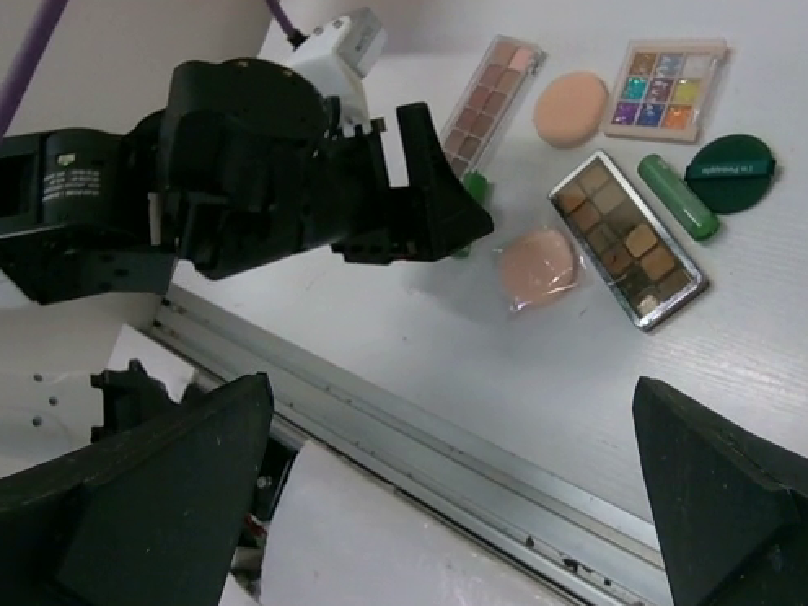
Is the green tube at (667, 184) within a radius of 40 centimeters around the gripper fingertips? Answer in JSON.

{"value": true}

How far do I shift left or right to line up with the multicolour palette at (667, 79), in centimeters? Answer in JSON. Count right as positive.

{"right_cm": 13.6}

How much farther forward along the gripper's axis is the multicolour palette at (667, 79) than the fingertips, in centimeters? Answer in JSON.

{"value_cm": 32.4}

